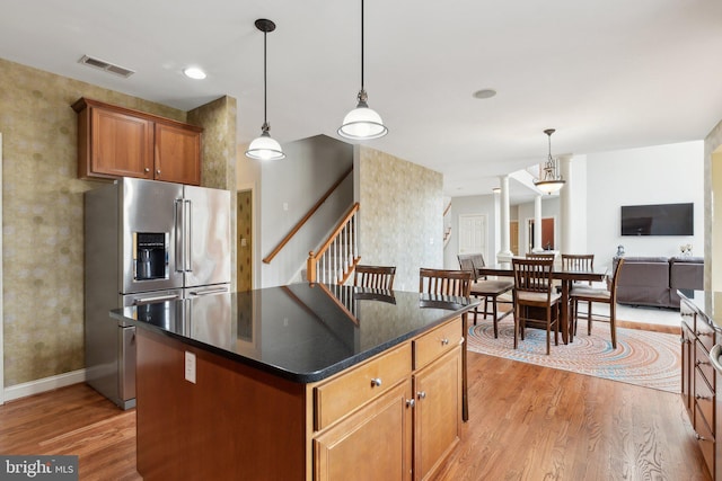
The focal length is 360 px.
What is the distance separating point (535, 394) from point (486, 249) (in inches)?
360

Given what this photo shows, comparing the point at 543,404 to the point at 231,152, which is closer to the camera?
the point at 543,404

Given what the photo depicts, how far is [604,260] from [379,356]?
10.2m

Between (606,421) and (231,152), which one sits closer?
(606,421)

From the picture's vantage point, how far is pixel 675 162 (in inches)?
345

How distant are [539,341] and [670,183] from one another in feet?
25.0

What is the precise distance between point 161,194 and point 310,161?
3407mm

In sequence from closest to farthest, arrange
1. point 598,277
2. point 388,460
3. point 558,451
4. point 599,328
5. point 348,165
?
point 388,460 → point 558,451 → point 598,277 → point 599,328 → point 348,165

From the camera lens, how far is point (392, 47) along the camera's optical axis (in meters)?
2.55

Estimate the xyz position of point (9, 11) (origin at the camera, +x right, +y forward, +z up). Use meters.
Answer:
(-2.08, 2.14, 1.35)

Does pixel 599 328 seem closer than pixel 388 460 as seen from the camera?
No

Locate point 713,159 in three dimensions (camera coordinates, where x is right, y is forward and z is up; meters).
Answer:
(4.37, 4.48, 1.01)

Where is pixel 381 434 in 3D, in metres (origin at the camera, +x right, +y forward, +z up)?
(0.08, 1.31, -0.70)

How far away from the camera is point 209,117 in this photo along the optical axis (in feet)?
11.7

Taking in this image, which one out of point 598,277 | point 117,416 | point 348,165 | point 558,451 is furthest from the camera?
point 348,165

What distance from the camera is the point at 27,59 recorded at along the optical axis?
269 cm

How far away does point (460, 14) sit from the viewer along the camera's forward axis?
2.17 meters

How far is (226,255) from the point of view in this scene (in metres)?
3.28

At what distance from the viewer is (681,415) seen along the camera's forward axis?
2.46 meters

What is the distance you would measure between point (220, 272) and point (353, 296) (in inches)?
61.2

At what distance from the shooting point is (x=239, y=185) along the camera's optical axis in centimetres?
543

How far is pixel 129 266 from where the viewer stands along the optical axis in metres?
2.68

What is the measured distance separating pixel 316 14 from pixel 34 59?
7.29 ft
